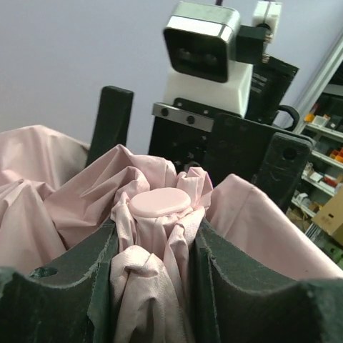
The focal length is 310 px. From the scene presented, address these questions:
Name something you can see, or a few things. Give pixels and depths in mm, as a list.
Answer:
- round pink top cap (160, 203): 112 mm

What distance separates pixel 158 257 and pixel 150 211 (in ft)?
0.053

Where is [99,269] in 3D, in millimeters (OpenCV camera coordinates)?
(-18, 25, 77)

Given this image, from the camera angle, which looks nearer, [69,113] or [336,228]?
[69,113]

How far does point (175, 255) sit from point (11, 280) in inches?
2.71

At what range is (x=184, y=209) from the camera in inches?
4.54

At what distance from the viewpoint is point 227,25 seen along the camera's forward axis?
0.557ft

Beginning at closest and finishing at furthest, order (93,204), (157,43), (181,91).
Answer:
(93,204) < (181,91) < (157,43)

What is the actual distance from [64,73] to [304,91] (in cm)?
55.5

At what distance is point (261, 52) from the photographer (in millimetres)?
177

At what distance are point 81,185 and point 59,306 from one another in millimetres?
110

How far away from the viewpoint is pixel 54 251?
0.137 m

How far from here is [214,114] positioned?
208 millimetres

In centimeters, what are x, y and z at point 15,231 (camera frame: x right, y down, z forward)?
(-7.0, 2.7, 13.4)

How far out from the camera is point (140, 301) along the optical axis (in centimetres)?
8.5

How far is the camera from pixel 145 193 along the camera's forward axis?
120mm

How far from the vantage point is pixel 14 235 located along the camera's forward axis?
5.25 inches

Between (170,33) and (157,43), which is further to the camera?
(157,43)
